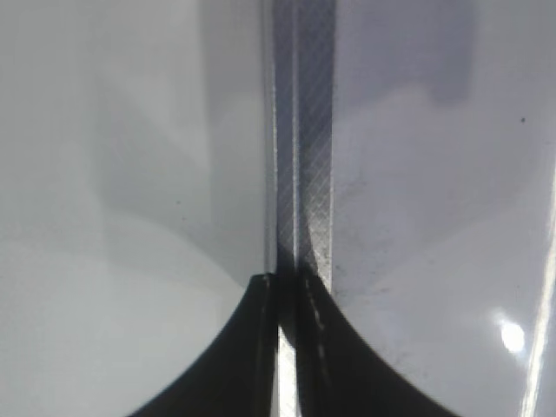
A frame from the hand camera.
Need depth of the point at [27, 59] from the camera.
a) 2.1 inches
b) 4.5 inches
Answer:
b
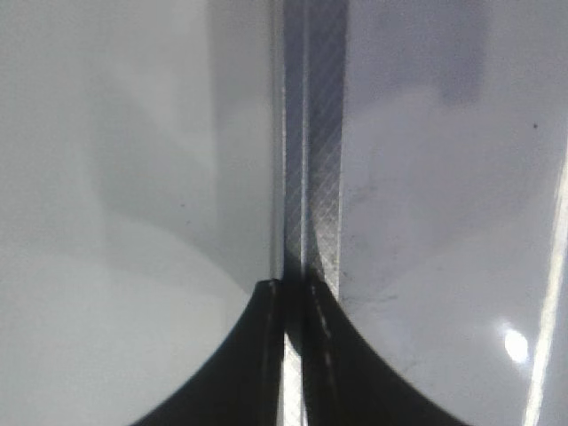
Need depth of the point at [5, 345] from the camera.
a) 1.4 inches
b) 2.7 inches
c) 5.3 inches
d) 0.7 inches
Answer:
c
